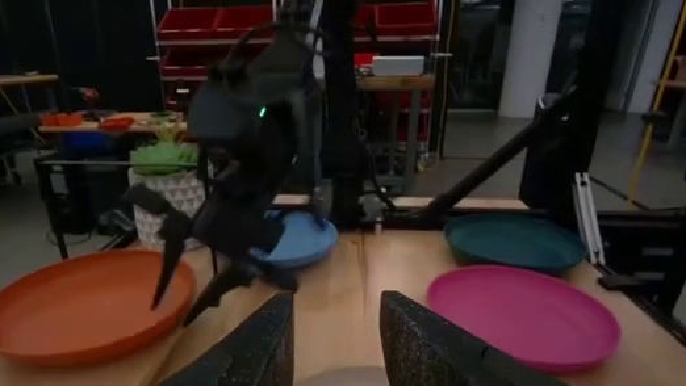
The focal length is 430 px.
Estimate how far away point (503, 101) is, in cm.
463.2
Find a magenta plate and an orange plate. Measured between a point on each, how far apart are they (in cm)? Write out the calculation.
Magenta plate: pixel (514, 306), depth ≈ 51.9 cm
Orange plate: pixel (70, 317), depth ≈ 44.6 cm
Gap across the image ≈ 50.4 cm
Depth gap = 51.9 − 44.6 = 7.3 cm
Total distance = √(gap across the image² + depth gap²) = √(50.4² + 7.3²) = 50.9 cm
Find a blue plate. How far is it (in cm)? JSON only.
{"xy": [306, 243], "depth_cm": 67.7}
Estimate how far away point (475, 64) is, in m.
4.581
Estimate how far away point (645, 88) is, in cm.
440.1
